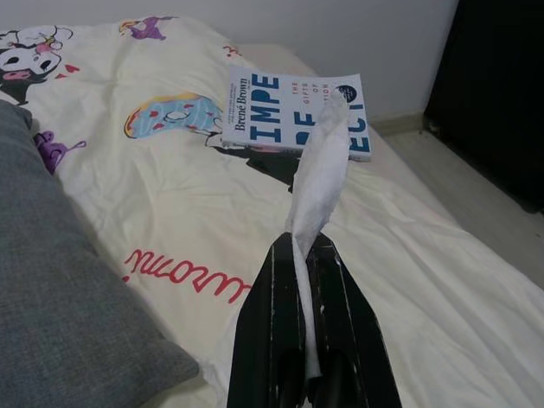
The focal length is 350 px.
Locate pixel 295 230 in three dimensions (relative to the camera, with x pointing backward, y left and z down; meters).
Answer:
(-0.093, -0.006, 0.007)

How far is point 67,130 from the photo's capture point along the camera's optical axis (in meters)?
0.45

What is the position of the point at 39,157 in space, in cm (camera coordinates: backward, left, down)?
(-32.9, 22.0, -4.4)

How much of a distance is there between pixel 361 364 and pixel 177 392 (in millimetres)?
198

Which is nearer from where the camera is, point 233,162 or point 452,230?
point 452,230

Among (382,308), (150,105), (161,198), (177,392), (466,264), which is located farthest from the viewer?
(150,105)

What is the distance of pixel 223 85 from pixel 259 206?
30.2 centimetres

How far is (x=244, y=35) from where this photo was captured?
0.84m

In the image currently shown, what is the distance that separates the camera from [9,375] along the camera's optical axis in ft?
0.53

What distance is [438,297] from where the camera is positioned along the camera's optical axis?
0.27m

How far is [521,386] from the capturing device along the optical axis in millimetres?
227

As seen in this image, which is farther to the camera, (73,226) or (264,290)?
(73,226)

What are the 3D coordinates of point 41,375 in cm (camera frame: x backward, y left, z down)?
(-16.5, 10.9, 8.1)

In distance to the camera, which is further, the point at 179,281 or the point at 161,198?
the point at 161,198

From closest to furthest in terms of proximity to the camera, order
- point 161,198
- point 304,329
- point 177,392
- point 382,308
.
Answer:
1. point 304,329
2. point 177,392
3. point 382,308
4. point 161,198

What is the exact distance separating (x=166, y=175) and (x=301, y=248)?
323 mm

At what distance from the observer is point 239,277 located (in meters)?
0.29

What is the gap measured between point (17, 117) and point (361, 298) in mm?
430

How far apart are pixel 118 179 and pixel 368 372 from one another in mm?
373

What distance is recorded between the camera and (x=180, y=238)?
321 mm

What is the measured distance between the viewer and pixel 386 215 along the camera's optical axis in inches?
13.27

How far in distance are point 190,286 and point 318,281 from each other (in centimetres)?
22.2

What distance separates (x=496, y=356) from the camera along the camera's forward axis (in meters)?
0.24
